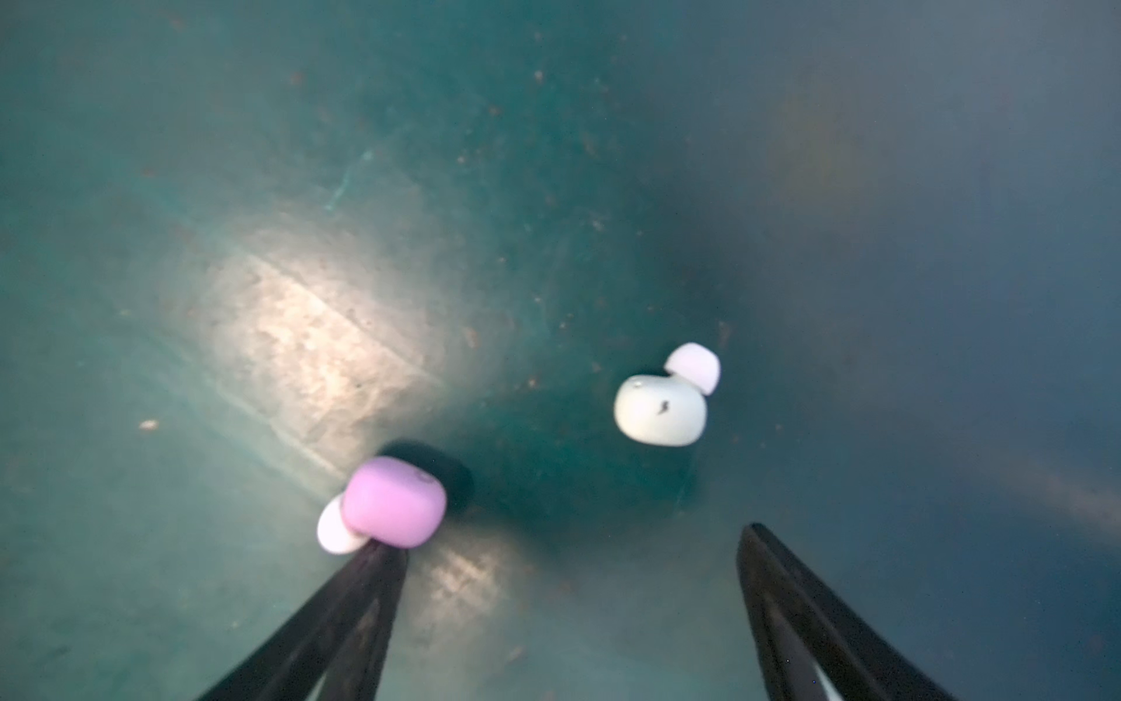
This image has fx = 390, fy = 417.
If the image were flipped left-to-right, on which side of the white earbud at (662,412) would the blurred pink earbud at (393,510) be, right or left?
right

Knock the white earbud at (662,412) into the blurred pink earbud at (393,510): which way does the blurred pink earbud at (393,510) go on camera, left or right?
left

